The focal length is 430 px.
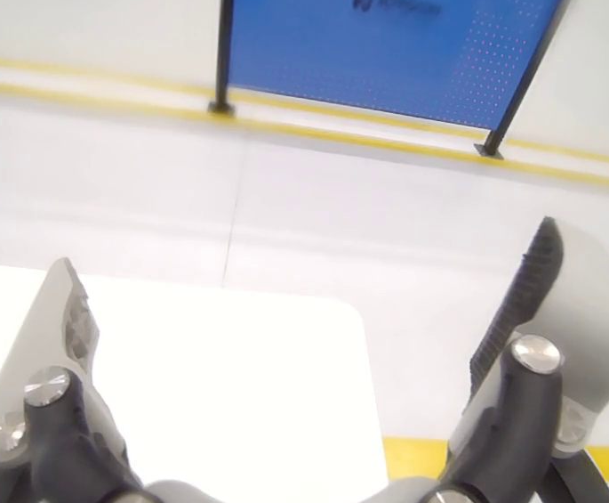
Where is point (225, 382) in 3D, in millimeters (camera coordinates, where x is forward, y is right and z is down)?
(410, -78, 124)

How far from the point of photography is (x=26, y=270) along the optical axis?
0.46m

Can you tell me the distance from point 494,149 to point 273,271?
1.54 m

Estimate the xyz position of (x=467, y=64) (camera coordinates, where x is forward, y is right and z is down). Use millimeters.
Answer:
(2004, 768, -892)

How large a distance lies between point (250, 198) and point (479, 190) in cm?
105.1

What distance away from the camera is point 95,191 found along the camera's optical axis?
4.946 feet

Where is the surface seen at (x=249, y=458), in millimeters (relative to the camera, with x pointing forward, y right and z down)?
(364, -49, 175)

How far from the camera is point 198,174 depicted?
1671mm

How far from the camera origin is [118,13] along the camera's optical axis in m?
1.85

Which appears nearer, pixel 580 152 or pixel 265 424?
pixel 265 424

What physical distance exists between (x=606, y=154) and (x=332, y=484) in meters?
2.71

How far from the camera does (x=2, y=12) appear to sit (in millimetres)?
1834

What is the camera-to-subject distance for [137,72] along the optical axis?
80.04 inches

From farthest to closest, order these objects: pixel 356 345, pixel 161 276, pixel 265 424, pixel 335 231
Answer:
pixel 335 231 > pixel 161 276 > pixel 356 345 > pixel 265 424

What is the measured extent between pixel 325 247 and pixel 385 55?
1065 mm

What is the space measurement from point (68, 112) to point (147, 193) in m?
0.66

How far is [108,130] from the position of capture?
177.5cm

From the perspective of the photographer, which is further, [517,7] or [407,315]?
[517,7]

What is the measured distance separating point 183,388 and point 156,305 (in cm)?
10.2

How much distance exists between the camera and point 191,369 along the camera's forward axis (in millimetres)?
413

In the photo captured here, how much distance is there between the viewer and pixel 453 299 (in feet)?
4.68

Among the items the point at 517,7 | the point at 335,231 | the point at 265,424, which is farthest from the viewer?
the point at 517,7

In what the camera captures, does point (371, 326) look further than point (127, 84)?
No
